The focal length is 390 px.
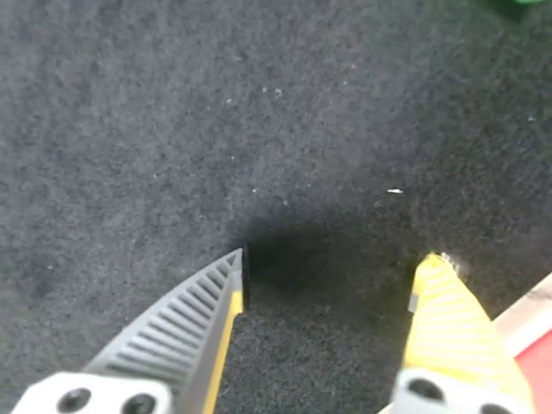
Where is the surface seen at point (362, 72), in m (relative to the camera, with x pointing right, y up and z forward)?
(0.024, 0.033, 0.101)

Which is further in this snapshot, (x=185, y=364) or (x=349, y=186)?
(x=349, y=186)

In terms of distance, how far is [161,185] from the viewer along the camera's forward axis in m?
0.111

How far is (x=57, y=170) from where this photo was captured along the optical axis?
0.358 ft

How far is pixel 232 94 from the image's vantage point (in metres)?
0.102

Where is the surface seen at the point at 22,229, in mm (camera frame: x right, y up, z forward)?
(-72, -8, 116)

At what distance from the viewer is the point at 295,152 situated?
108 mm

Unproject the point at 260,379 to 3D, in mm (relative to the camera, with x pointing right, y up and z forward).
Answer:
(-3, -63, 140)

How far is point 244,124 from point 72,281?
0.073 meters

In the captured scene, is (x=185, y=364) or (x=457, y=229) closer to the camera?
(x=185, y=364)

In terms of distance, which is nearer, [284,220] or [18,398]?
[284,220]

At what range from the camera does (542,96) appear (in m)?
0.104

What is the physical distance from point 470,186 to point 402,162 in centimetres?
2.2

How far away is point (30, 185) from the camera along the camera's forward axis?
11.1cm

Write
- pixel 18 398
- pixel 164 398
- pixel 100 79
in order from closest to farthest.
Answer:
pixel 164 398 < pixel 100 79 < pixel 18 398

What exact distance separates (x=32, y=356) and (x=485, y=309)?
0.503 ft

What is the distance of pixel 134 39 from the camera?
0.097 metres

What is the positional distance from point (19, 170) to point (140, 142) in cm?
3.5

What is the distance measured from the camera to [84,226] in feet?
0.380

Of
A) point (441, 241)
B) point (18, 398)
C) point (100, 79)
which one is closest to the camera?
point (100, 79)

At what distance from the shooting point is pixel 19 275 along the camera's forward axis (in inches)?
4.79

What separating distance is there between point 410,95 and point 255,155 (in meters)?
0.044

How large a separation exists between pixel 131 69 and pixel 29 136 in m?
0.034
